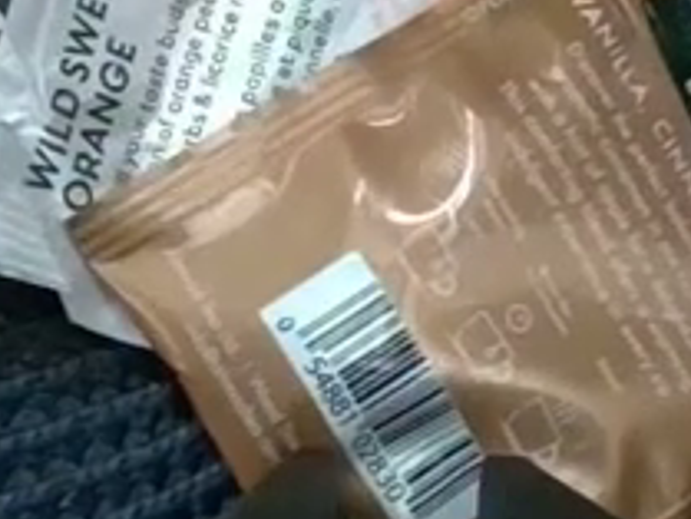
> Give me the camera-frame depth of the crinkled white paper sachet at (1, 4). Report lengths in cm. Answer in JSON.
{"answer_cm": 9.0}
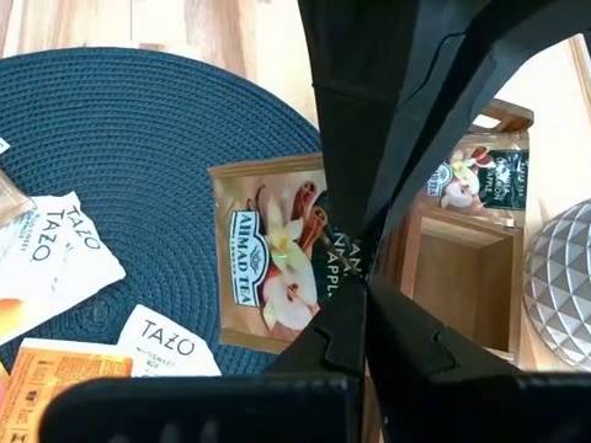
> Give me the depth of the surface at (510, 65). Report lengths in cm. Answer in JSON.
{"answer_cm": 8.8}
